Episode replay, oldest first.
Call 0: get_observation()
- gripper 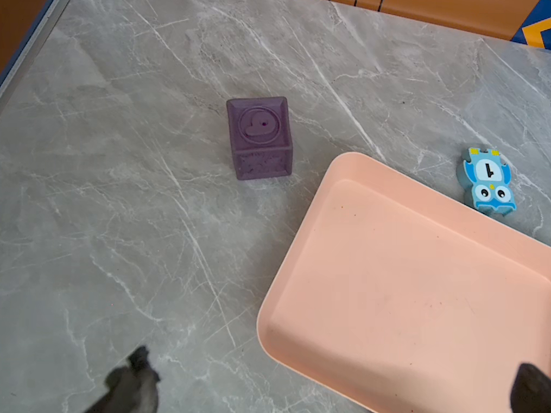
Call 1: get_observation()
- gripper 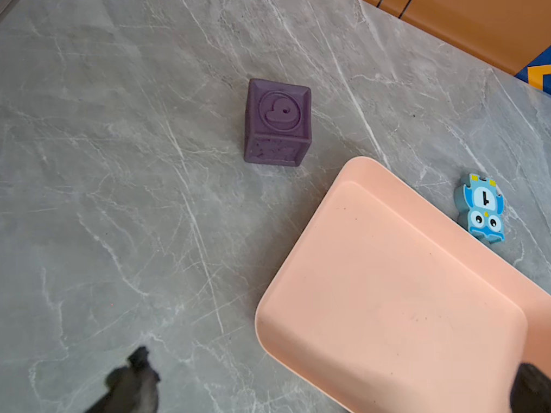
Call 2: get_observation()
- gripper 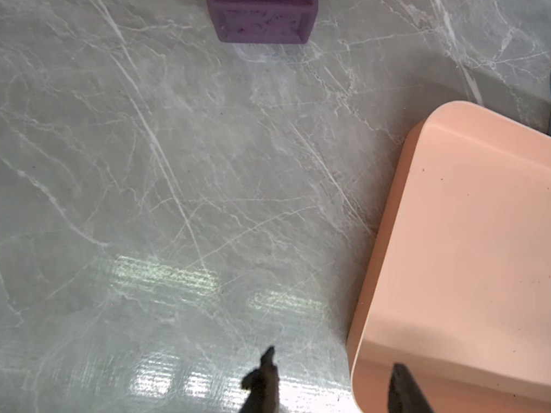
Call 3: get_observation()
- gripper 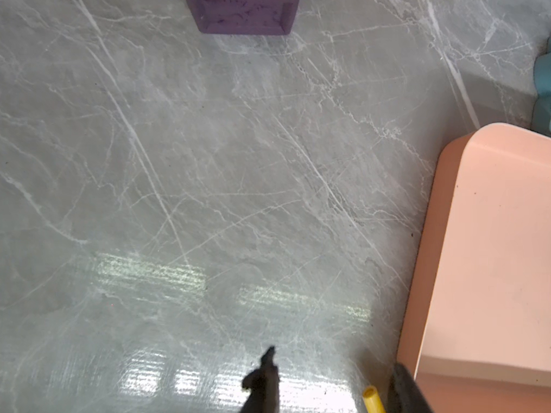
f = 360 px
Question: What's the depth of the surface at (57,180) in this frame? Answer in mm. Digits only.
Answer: 233

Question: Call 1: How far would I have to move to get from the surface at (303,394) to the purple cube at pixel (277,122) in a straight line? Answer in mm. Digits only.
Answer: 214

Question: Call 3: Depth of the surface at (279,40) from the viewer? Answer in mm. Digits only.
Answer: 228

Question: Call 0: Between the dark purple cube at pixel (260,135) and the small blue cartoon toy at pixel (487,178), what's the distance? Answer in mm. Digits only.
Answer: 239

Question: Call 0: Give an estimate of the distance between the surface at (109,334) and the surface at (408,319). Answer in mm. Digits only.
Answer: 251

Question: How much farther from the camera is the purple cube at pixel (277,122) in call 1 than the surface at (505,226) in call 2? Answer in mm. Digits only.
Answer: 75

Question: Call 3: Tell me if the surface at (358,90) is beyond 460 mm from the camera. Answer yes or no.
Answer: no

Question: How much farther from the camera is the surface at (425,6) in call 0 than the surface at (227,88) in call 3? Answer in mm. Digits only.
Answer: 228

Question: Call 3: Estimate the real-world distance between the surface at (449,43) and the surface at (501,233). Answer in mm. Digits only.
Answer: 137

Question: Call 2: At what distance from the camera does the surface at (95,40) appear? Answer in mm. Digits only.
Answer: 229

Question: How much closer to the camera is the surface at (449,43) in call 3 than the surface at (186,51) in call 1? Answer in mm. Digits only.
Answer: 148

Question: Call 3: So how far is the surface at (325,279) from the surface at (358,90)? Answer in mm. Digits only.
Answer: 121

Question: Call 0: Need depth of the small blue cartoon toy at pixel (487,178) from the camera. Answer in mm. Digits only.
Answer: 353

